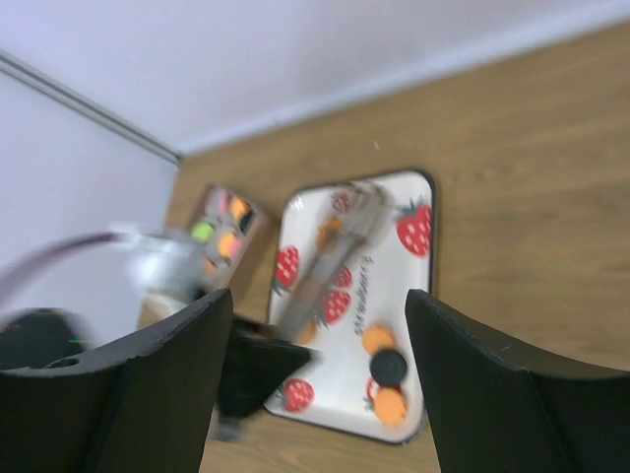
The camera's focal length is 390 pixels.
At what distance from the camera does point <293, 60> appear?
24.6 inches

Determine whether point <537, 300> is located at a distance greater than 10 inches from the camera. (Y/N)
Y

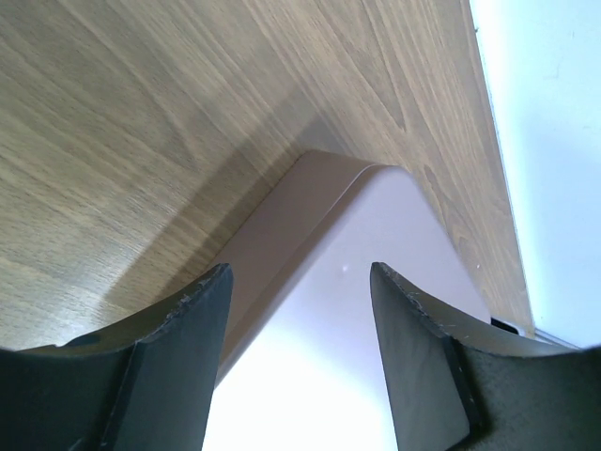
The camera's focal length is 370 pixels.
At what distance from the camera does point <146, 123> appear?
6.7 inches

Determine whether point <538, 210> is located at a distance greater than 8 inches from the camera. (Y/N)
Y

